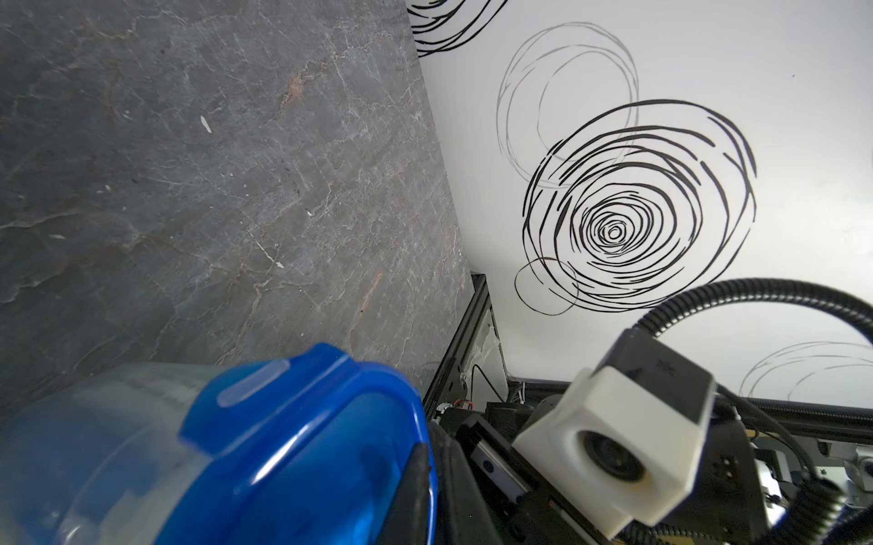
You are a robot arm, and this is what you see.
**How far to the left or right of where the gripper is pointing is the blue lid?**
2.6 cm to the left

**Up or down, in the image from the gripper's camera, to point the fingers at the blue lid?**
up

